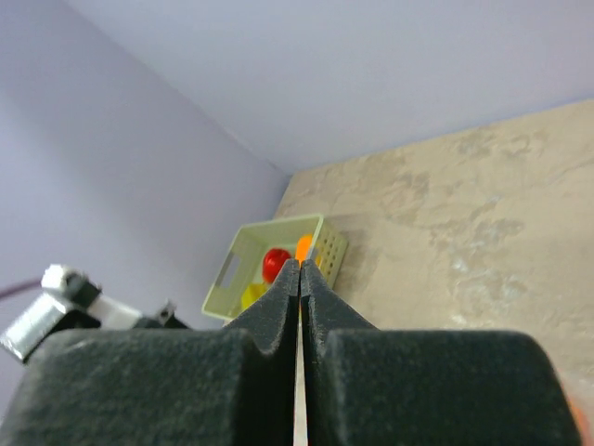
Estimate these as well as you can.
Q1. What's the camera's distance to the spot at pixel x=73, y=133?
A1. 70.9 centimeters

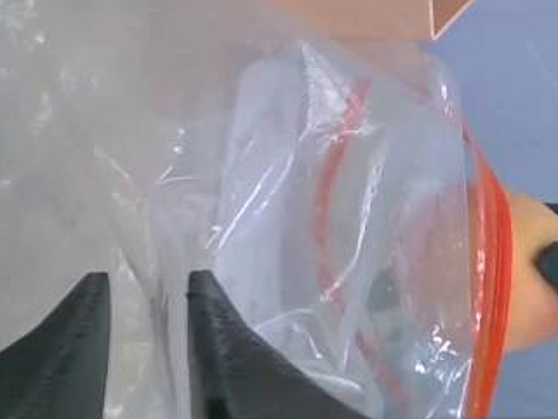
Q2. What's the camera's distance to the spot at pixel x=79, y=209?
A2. 21.6 centimeters

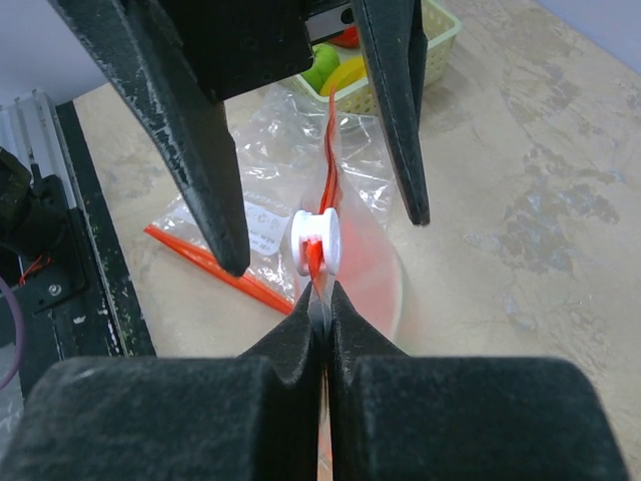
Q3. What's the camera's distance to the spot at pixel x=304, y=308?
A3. 11.3 centimeters

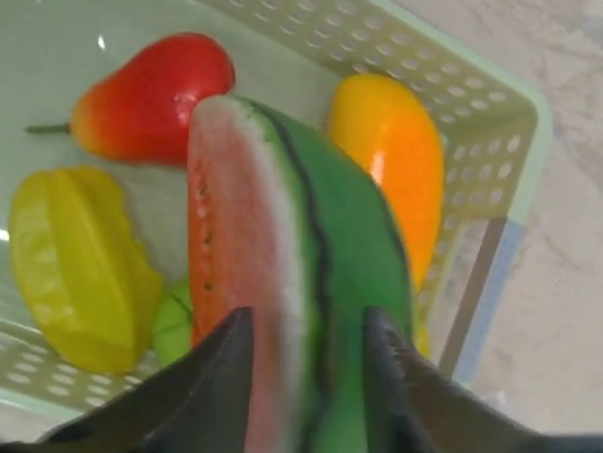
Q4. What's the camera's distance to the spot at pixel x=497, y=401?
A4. 8.4 centimeters

